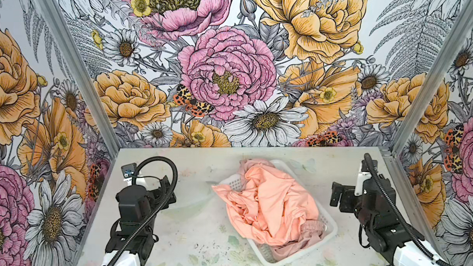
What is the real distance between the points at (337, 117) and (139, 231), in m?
0.895
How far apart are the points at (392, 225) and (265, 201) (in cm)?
37.7
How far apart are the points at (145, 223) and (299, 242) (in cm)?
44.9
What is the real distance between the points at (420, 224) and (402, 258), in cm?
57.0
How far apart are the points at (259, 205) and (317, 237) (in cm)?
20.0
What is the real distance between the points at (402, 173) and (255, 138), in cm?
63.3
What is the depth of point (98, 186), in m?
1.140
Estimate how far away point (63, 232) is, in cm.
91.6
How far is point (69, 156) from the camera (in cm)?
95.0
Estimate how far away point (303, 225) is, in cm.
85.7
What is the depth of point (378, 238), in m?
0.602
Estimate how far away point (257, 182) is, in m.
0.978
